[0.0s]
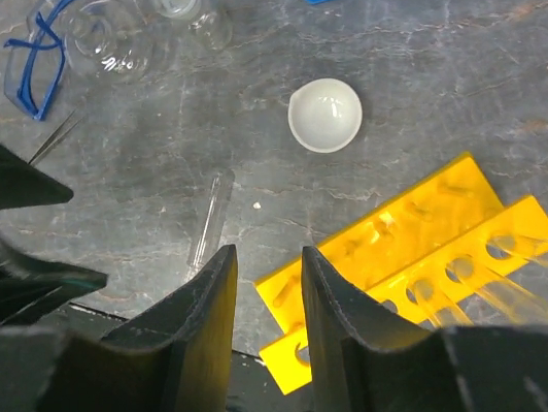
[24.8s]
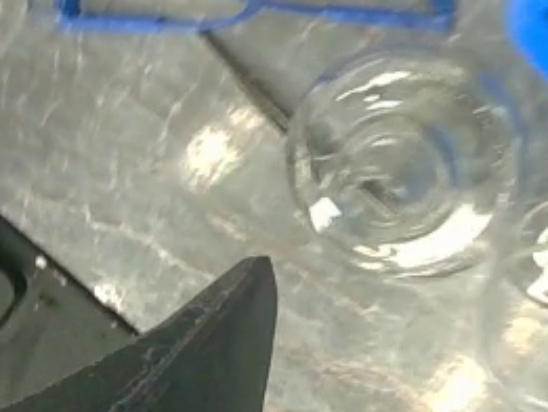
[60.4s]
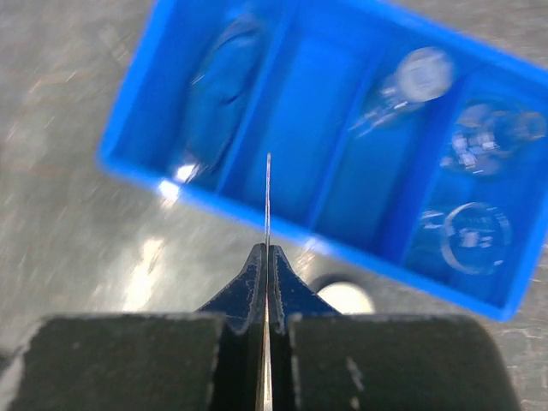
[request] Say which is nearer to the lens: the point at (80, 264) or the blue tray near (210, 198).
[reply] blue tray near (210, 198)
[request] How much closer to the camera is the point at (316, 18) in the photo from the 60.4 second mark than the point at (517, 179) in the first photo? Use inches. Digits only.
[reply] 2.3
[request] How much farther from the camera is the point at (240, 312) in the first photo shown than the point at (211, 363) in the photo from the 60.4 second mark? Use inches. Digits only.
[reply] 14.8
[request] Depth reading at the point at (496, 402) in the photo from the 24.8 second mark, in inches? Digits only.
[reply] 12.5
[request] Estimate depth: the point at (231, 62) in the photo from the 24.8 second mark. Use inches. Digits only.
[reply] 12.4
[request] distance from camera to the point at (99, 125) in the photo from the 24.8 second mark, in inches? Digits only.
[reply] 13.5
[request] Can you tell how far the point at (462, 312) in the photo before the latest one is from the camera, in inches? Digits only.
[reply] 12.3
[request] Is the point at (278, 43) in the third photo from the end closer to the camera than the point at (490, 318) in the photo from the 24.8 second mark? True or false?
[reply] False
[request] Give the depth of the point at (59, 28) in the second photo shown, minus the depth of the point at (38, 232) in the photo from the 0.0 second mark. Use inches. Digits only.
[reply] -4.1
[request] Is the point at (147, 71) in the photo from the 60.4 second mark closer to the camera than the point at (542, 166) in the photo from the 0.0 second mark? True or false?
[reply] True
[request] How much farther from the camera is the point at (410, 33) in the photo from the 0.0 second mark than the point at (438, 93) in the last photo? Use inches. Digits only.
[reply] 4.4
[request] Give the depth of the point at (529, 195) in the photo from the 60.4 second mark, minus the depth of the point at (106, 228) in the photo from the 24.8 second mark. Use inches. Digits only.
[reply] -2.8
